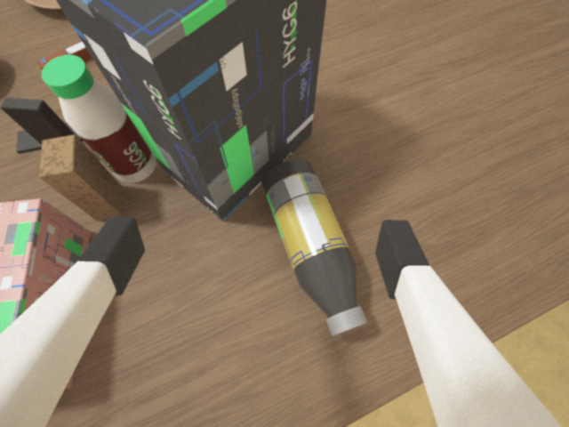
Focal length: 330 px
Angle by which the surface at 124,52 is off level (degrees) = 90
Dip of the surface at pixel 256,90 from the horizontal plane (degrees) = 90
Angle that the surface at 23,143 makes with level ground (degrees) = 0
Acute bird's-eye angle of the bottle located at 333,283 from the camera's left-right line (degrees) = 71
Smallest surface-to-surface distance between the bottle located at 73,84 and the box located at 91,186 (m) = 0.005
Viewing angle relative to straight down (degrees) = 24
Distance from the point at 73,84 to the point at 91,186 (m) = 0.080
